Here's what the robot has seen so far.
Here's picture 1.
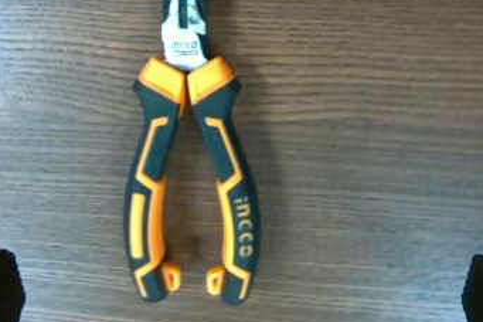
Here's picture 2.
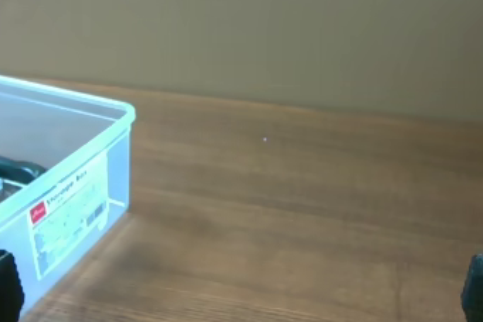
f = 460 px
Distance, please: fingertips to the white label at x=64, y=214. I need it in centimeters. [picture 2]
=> The distance from the fingertips to the white label at x=64, y=214 is 24.8 cm.
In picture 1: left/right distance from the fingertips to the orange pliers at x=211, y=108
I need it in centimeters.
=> Taken left-right from the claw, the orange pliers at x=211, y=108 is located 1.3 cm left.
